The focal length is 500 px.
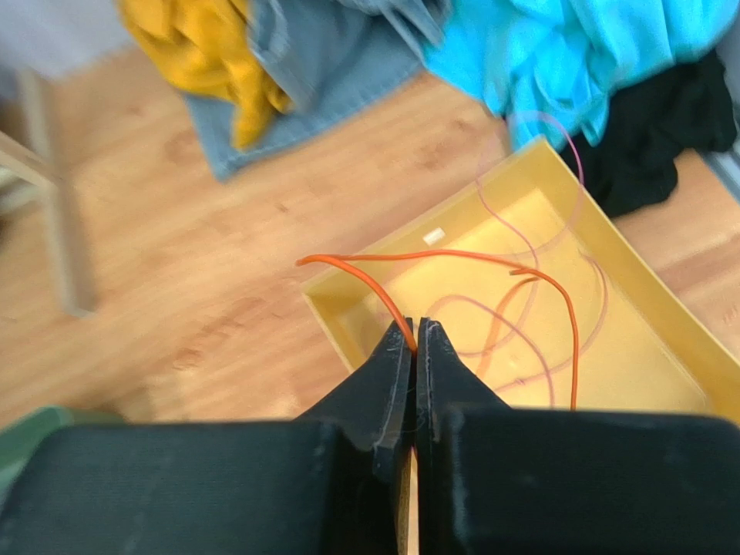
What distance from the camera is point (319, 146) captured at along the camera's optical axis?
0.427 m

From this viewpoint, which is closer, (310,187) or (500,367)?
(500,367)

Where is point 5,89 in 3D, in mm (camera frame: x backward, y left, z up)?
(-521, 359, 186)

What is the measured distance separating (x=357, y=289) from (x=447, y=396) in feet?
0.867

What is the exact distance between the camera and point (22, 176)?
1.421 ft

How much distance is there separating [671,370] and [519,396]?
0.099 metres

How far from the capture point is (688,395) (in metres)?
0.296

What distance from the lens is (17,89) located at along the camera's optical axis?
1.719 feet

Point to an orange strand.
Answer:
[469,256]

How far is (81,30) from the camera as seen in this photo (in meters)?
0.496

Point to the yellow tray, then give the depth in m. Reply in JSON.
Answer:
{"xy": [724, 400], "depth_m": 0.275}

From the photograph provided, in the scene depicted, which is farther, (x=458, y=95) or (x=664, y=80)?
(x=458, y=95)

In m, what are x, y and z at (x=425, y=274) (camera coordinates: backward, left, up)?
(-0.364, -0.041, 0.002)

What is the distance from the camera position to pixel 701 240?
328 millimetres

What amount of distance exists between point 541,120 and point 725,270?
0.163 meters

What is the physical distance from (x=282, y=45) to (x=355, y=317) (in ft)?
0.625

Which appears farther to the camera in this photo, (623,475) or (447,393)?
(447,393)

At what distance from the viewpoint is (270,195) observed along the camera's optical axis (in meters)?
0.421

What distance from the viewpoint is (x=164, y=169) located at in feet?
1.495
